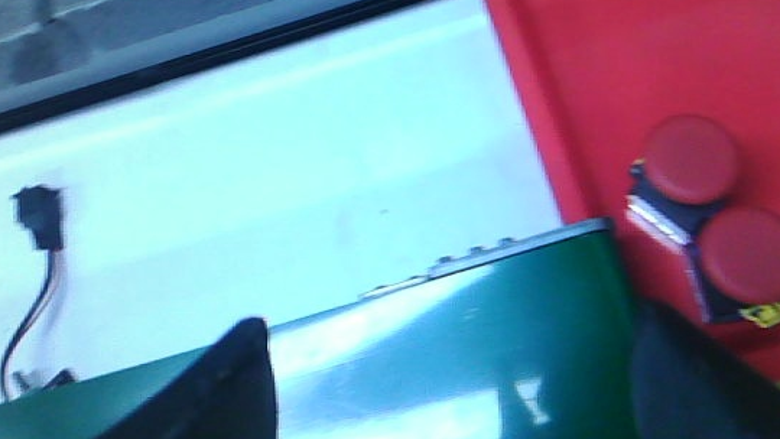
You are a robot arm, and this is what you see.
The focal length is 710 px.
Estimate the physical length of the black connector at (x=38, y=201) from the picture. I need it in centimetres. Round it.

4 cm

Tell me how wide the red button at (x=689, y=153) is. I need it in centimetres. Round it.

4 cm

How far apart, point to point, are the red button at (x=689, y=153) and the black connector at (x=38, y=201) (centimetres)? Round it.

35 cm

